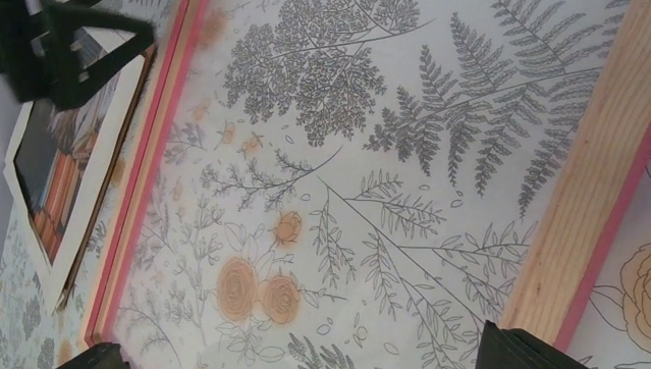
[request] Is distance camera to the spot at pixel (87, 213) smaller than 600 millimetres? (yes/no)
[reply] Yes.
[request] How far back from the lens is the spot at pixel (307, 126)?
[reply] About 251 millimetres.
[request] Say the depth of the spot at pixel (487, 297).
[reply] About 168 millimetres.
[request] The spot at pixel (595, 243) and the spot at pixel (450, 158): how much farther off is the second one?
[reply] About 57 millimetres.
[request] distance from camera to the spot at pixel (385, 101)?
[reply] About 218 millimetres.
